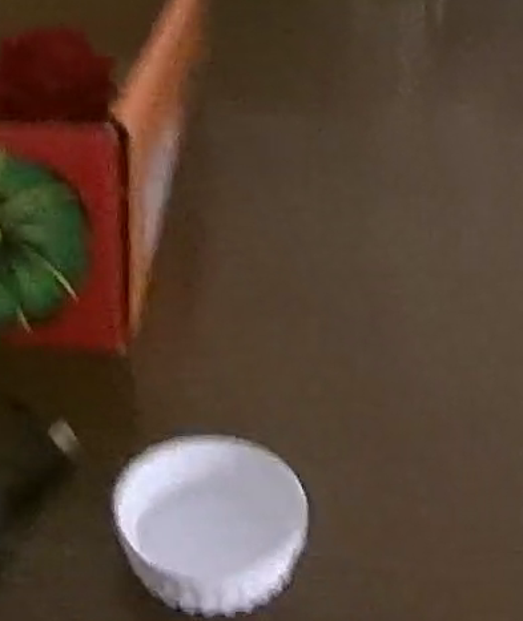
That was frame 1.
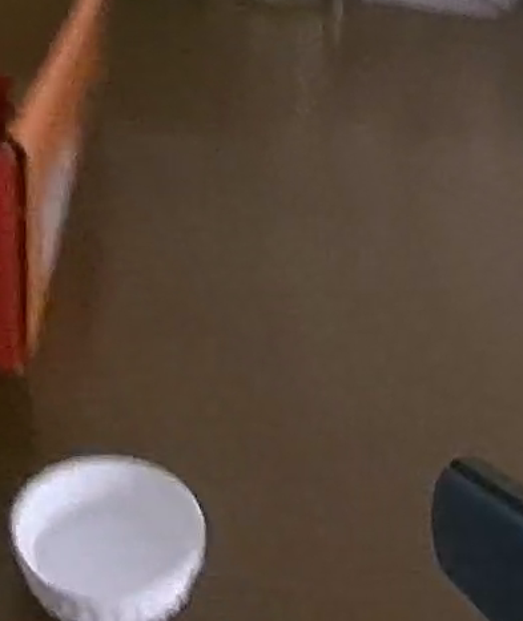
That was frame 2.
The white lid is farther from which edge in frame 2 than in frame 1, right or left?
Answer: Right.
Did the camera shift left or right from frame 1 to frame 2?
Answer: Right.
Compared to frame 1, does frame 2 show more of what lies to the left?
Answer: No.
